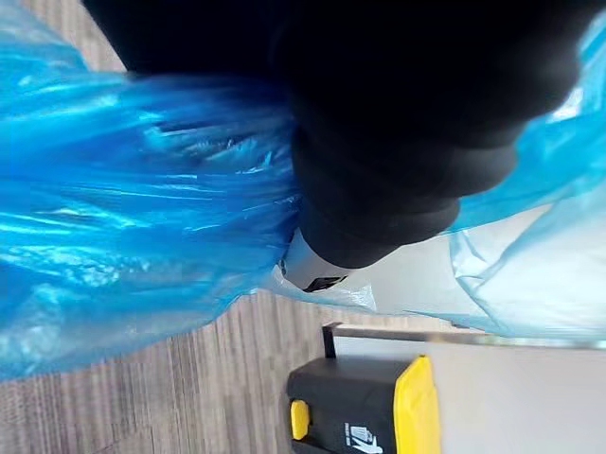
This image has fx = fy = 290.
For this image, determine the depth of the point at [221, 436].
I'd say 75 cm.
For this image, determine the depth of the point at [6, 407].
I'd say 45 cm.
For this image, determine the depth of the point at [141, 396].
I'd say 62 cm.
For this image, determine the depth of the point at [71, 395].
I'd say 53 cm.
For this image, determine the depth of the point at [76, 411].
I'd say 53 cm.
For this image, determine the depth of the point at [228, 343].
I'd say 79 cm.
